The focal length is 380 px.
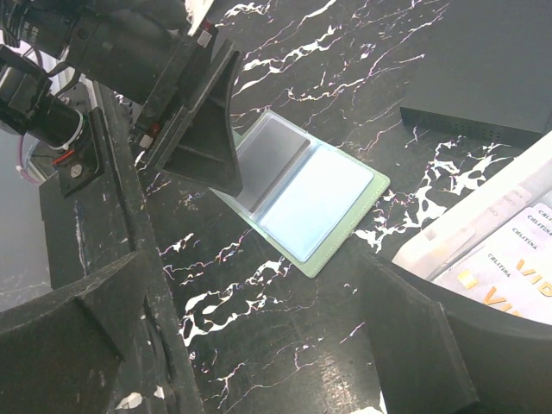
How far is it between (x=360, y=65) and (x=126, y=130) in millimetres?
305

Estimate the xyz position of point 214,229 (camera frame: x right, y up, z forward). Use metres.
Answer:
(-0.062, -0.023, 0.370)

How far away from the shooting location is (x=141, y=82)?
25.1 centimetres

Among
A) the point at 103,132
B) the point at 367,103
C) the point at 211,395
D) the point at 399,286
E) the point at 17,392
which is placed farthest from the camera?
the point at 103,132

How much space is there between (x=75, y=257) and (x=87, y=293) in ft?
1.280

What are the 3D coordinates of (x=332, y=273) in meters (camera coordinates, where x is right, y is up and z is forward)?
(0.045, -0.055, 0.307)

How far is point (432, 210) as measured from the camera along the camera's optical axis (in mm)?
295

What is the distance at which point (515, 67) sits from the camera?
286 millimetres

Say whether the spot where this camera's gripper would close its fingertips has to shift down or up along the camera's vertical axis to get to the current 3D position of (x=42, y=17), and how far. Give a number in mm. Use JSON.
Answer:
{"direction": "up", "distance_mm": 130}

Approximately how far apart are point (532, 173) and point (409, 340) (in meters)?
0.160

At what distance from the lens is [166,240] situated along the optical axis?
390mm

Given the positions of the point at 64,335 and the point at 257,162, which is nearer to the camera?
the point at 64,335

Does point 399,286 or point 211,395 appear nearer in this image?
point 399,286

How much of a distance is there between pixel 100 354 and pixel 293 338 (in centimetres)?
21.9

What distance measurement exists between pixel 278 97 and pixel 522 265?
267 mm

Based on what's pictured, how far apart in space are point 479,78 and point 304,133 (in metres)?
0.147

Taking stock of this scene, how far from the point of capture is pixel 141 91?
0.842 feet

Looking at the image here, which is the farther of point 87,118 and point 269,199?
point 87,118

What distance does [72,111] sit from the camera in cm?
49.8

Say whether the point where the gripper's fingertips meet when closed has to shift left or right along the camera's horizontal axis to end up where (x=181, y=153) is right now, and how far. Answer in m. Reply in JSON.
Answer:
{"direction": "left", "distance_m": 0.054}

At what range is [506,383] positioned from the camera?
0.063 meters

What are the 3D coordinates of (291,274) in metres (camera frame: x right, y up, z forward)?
(0.013, -0.058, 0.320)

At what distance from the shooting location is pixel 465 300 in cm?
9.4

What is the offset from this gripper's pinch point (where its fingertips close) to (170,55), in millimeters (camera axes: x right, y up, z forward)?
(-55, 121, 99)

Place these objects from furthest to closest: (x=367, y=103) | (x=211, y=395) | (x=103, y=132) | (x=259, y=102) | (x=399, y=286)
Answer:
(x=103, y=132) > (x=259, y=102) > (x=367, y=103) > (x=211, y=395) > (x=399, y=286)

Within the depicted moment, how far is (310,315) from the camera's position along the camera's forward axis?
30.2cm

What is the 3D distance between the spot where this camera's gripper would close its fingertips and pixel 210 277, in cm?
21.3
